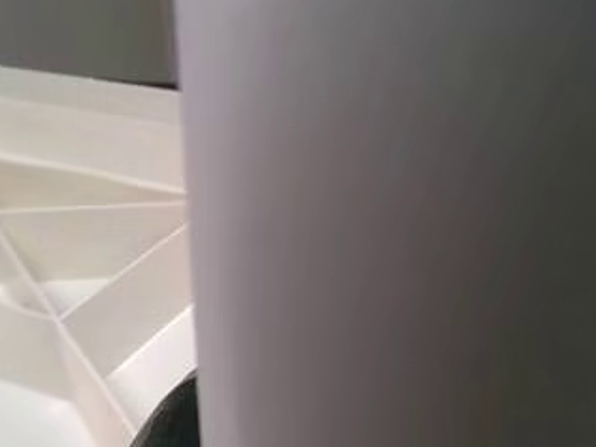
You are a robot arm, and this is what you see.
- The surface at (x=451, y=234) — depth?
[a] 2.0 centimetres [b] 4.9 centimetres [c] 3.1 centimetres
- [b] 4.9 centimetres
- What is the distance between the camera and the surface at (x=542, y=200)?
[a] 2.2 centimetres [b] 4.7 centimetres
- [b] 4.7 centimetres
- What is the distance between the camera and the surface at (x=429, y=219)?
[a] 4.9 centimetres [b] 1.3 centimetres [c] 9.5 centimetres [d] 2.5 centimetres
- [a] 4.9 centimetres
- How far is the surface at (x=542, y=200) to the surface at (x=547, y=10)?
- 1.1 centimetres.
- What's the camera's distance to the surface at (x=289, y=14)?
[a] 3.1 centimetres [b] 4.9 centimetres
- [b] 4.9 centimetres
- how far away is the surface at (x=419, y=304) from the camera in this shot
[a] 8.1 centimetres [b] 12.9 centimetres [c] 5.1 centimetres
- [c] 5.1 centimetres
